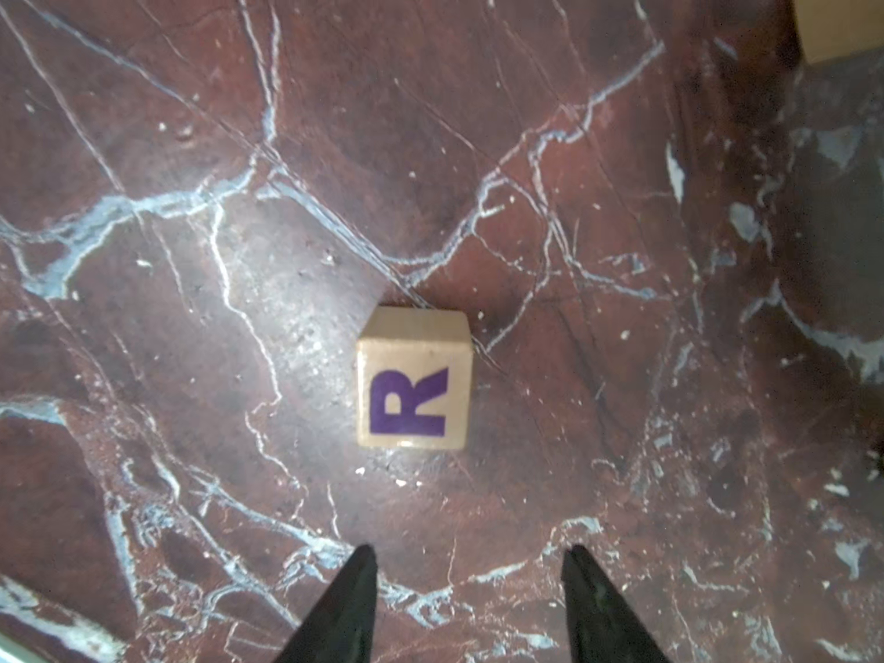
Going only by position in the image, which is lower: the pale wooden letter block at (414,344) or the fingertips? the fingertips
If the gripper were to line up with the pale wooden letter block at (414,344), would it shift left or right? left
